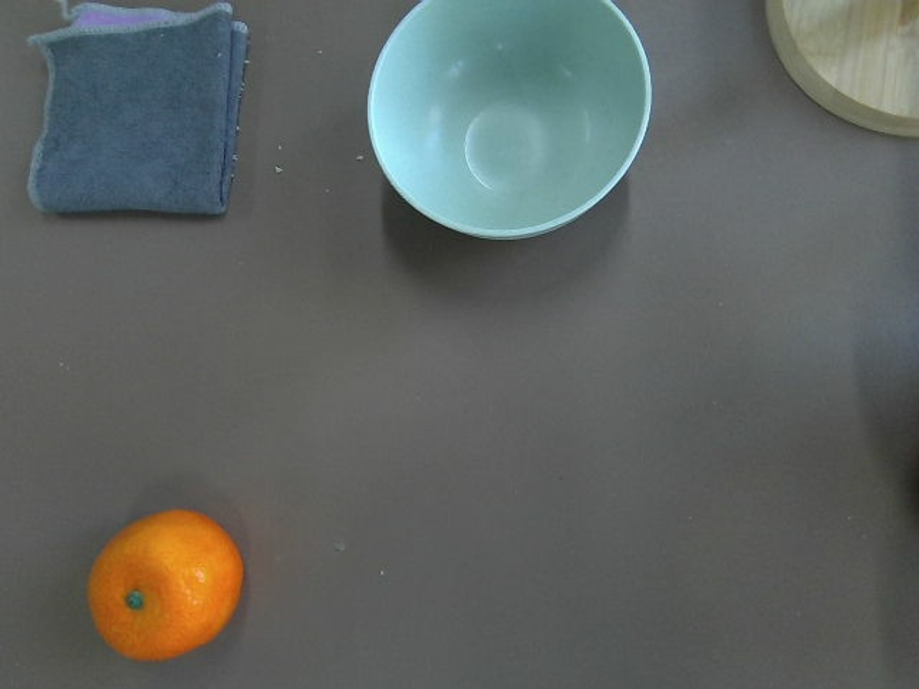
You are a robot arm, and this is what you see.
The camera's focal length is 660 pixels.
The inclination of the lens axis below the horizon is 79°.
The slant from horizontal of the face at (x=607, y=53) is 58°.
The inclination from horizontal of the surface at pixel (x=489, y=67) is 33°.
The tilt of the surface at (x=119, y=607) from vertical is 86°.
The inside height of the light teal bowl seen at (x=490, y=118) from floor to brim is 1.9 inches.
